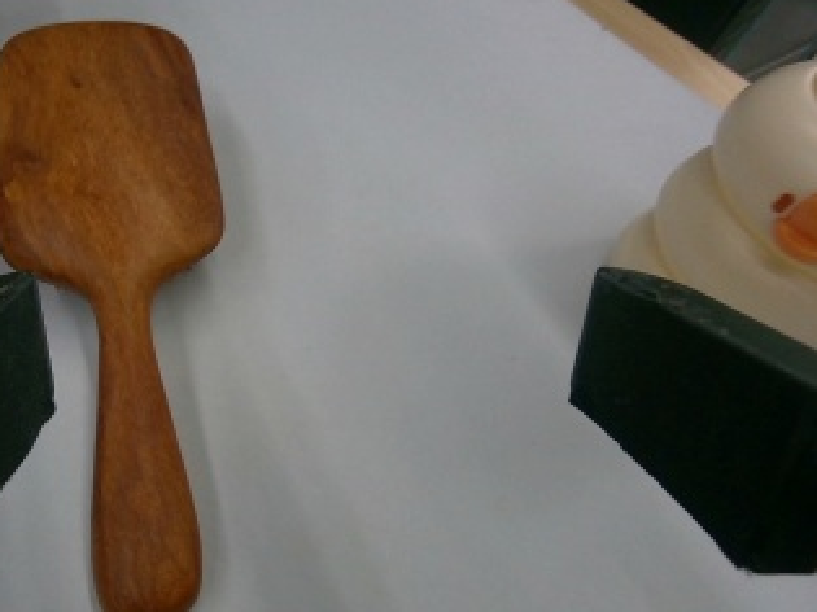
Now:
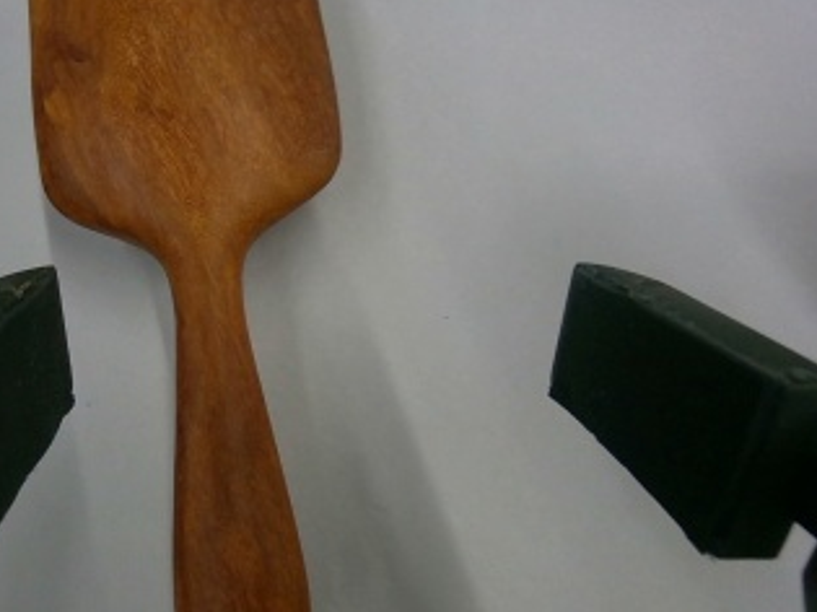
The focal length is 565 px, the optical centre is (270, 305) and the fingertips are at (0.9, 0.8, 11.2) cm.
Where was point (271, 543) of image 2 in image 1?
[169, 496]
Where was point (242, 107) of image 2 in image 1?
[151, 193]
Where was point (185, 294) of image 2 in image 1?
[106, 319]
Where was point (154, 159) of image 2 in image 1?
[86, 226]
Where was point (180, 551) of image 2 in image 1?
[97, 506]
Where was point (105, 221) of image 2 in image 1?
[47, 270]
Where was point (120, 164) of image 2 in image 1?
[61, 230]
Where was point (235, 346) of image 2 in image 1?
[144, 357]
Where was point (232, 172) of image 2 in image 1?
[143, 236]
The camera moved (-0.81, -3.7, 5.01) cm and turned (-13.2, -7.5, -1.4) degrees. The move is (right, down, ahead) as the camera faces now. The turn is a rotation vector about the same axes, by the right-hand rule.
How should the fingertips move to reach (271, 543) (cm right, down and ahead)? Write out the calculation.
In image 1: (169, 496)
Lens distortion: small
Corrected for the turn = (169, 496) rotated by (13.2, 7.5, 1.4) degrees = (244, 356)
Shift in y = 356 − 543 = -187 px
Pixels from centre = 356 − 305 = 51 px
Depth = (focal length × move down − pixels from centre × move ahead) ÷ shift = (565 × (-3.7) − 51 × 5.01) ÷ (-187) = (-2090.5 − 255.51) ÷ (-187) = -2346.01 ÷ (-187) = 12.5 cm
Right of the camera = (x − centre x) × depth ÷ focal length = (271 − 270) × 12.5 ÷ 565 = 0.0 cm
Down from the camera = (y − centre y) × depth ÷ focal length = (543 − 305) × 12.5 ÷ 565 = 5.3 cm
Offset = (right, down, depth) − fingertips = (0.0, 5.3, 12.5) − (0.9, 0.8, 11.2) = (-0.9, 4.5, 1.3) cm
If I closed now, would that point be between the fingertips? no
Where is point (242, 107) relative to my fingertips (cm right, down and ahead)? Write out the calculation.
In image 1: (151, 193)
Lens distortion: small
Corrected for the turn = (151, 193) rotated by (13.2, 7.5, 1.4) degrees = (225, 50)
Shift in y = 50 − 107 = -57 px
Pixels from centre = 50 − 305 = -255 px
Depth = (focal length × move down − pixels from centre × move ahead) ÷ shift = (565 × (-3.7) − (-255) × 5.01) ÷ (-57) = (-2090.5 − (-1277.55)) ÷ (-57) = -812.95 ÷ (-57) = 14.3 cm
Right of the camera = (x − centre x) × depth ÷ focal length = (242 − 270) × 14.3 ÷ 565 = -0.7 cm
Down from the camera = (y − centre y) × depth ÷ focal length = (107 − 305) × 14.3 ÷ 565 = -5.0 cm
Offset = (right, down, depth) − fingertips = (-0.7, -5.0, 14.3) − (0.9, 0.8, 11.2) = (-1.6, -5.8, 3.1) cm
If I closed now, would that point be between the fingertips? no
